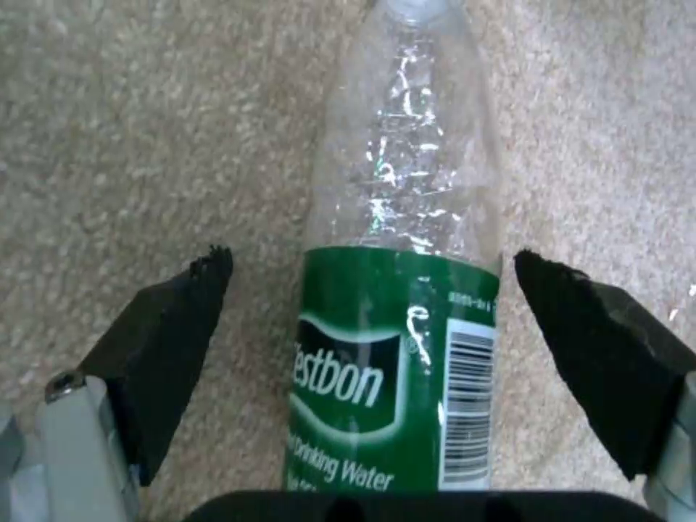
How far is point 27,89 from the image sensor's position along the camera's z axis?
0.094 metres

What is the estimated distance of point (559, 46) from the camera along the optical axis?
0.598 ft

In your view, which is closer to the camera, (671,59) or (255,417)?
(255,417)

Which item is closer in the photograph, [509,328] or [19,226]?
[19,226]

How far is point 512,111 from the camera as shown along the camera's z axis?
17.0 cm

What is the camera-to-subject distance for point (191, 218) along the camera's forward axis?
111mm

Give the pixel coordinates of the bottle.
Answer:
(402, 290)

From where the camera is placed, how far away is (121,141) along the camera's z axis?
0.336 ft

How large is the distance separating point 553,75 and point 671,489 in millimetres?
156

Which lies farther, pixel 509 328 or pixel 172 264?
pixel 509 328

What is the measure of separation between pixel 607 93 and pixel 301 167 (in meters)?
0.187

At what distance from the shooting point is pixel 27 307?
94 mm

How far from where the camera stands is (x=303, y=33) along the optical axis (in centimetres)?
12.6

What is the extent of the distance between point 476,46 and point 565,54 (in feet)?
0.209

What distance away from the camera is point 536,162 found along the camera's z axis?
7.03 inches

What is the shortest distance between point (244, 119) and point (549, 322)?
11.1 centimetres

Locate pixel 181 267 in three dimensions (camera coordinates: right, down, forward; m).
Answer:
(-0.053, 0.001, 0.112)

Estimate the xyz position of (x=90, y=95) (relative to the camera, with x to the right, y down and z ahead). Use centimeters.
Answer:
(-7.3, -3.5, 9.9)
